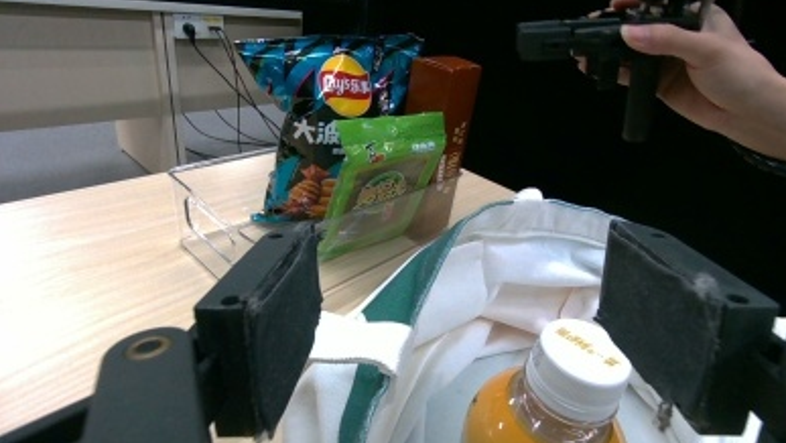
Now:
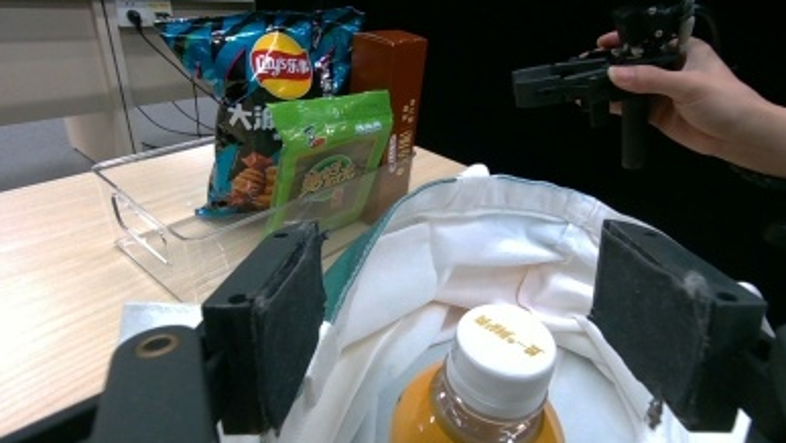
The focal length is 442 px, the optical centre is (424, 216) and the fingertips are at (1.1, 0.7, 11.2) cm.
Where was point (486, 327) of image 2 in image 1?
[567, 338]
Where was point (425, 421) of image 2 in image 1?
[504, 419]
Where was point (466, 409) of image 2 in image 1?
[546, 411]
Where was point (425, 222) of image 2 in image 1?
[479, 240]
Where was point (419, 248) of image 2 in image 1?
[472, 265]
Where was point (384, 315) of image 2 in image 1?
[438, 327]
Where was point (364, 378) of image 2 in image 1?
[415, 386]
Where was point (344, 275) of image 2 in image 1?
[410, 285]
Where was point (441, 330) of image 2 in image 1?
[485, 344]
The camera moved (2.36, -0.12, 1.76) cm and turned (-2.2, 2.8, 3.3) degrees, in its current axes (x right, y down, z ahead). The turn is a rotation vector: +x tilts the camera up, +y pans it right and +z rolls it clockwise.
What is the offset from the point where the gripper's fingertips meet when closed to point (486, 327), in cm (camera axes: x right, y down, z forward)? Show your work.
Same point in image 1: (567, 338)
Lens distortion: small
Without the rotation = (567, 338) rotated by (2.2, -2.8, -3.3) degrees = (548, 311)
Disparity in x = 548 − 486 = 62 px
Pixels from centre = 548 − 424 = 124 px
Depth = (focal length × move right − pixels from centre × move ahead) ÷ disparity = (442 × 2.36 − 124 × 1.76) ÷ 62 = (1043.12 − 218.24) ÷ 62 = 824.88 ÷ 62 = 13.3 cm
Right of the camera = (x − centre x) × depth ÷ focal length = (486 − 424) × 13.3 ÷ 442 = 1.9 cm
Down from the camera = (y − centre y) × depth ÷ focal length = (327 − 216) × 13.3 ÷ 442 = 3.3 cm
Offset = (right, down, depth) − fingertips = (1.9, 3.3, 13.3) − (1.1, 0.7, 11.2) = (0.8, 2.6, 2.1) cm
Would the fingertips close on that exact spot? no
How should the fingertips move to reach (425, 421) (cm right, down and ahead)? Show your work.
Same point in image 1: (504, 419)
Lens distortion: small
Without the rotation = (504, 419) rotated by (2.2, -2.8, -3.3) degrees = (492, 393)
Disparity in x = 492 − 425 = 67 px
Pixels from centre = 492 − 424 = 68 px
Depth = (focal length × move right − pixels from centre × move ahead) ÷ disparity = (442 × 2.36 − 68 × 1.76) ÷ 67 = (1043.12 − 119.68) ÷ 67 = 923.44 ÷ 67 = 13.8 cm
Right of the camera = (x − centre x) × depth ÷ focal length = (425 − 424) × 13.8 ÷ 442 = 0.0 cm
Down from the camera = (y − centre y) × depth ÷ focal length = (421 − 216) × 13.8 ÷ 442 = 6.4 cm
Offset = (right, down, depth) − fingertips = (0.0, 6.4, 13.8) − (1.1, 0.7, 11.2) = (-1.1, 5.7, 2.6) cm
Would the fingertips close on that exact spot? no
